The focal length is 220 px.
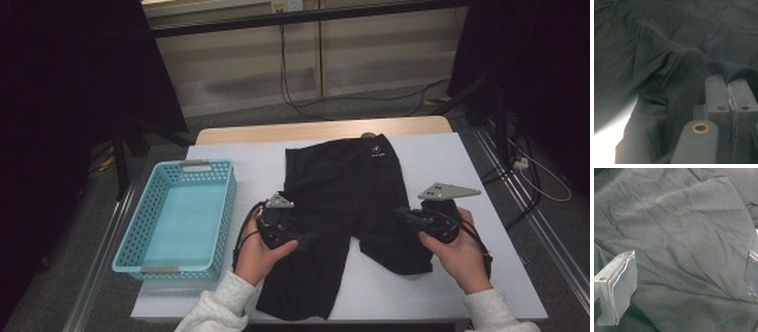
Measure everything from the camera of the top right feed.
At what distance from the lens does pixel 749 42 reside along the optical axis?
210 mm

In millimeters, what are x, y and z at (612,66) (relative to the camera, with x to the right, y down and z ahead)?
(-64, -16, 236)

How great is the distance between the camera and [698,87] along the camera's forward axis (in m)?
0.181

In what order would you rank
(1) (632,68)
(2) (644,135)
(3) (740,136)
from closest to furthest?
(3) (740,136) < (2) (644,135) < (1) (632,68)

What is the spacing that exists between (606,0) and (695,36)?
14.6cm

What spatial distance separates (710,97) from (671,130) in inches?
3.60

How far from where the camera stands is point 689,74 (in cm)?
19.1

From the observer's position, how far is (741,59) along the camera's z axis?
0.203m

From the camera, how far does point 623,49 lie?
0.815 feet

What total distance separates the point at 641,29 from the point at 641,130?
12.6cm

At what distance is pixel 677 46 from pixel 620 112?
83 mm

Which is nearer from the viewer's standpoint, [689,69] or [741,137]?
[741,137]

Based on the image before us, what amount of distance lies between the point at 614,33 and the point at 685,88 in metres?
0.130

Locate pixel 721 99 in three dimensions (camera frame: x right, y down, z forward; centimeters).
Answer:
(1.8, 0.7, 8.7)

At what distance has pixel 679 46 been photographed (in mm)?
231

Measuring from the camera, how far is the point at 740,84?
0.104 meters

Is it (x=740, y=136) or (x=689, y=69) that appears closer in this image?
(x=740, y=136)

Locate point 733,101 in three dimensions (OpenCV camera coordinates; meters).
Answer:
(0.023, 0.008, 0.087)

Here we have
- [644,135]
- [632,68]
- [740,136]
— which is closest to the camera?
[740,136]

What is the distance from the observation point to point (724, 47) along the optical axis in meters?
0.216

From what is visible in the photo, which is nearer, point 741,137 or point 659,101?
point 741,137

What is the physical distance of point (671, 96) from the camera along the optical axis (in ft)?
0.619

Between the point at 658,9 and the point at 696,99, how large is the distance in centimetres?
15.1
